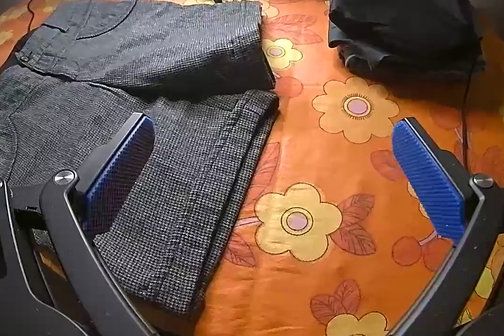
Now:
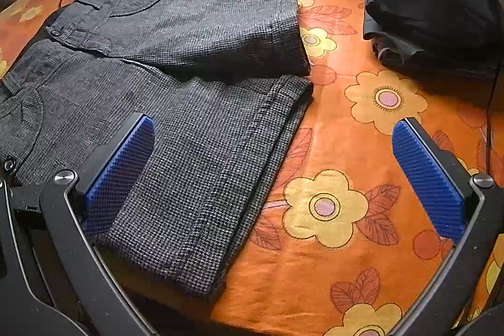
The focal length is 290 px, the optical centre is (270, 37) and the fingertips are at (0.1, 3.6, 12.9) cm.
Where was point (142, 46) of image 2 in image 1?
[108, 68]
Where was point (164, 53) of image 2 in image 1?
[128, 75]
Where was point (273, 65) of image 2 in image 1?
[236, 80]
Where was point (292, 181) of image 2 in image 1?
[262, 197]
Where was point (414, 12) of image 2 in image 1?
[379, 17]
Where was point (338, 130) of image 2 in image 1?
[306, 142]
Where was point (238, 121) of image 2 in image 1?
[205, 139]
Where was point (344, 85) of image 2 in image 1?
[312, 95]
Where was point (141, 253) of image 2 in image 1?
[118, 276]
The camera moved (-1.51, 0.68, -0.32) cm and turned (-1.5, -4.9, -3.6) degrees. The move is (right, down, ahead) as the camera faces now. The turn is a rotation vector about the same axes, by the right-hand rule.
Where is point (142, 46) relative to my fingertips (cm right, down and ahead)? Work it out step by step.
In image 1: (108, 68)
Lens distortion: too large to triangulate
Estimated depth ≈ 33.8 cm
Right of the camera ≈ -16.0 cm
Down from the camera ≈ 1.1 cm
Offset = (right, down, depth) - fingertips = (-16.0, 1.1, 33.8) - (0.1, 3.6, 12.9) = (-16.1, -2.5, 20.9) cm
Is that point where the fingertips would close? no
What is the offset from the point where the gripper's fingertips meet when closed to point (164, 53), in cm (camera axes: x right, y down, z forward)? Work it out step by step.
In image 1: (128, 75)
Lens distortion: too large to triangulate
Estimated depth ≈ 32.4 cm
Right of the camera ≈ -12.5 cm
Down from the camera ≈ 1.9 cm
Offset = (right, down, depth) - fingertips = (-12.5, 1.9, 32.4) - (0.1, 3.6, 12.9) = (-12.6, -1.7, 19.5) cm
Is that point where the fingertips would close? no
